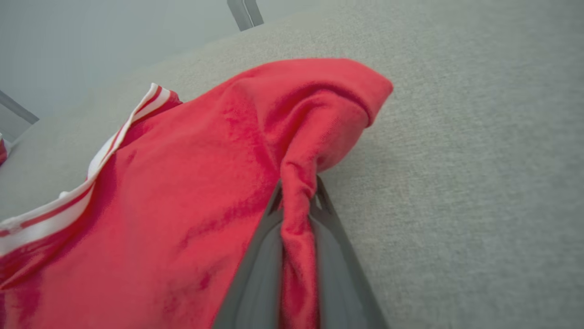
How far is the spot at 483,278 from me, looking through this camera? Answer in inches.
3.5 inches, roughly.

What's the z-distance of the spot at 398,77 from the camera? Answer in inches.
Looks like 6.4 inches.

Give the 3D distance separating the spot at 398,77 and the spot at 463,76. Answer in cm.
Close to 4.0 centimeters.

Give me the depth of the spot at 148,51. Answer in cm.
Depth: 68.5 centimeters.

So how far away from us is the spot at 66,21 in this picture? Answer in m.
Maybe 0.608 meters.

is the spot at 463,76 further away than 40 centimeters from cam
nope

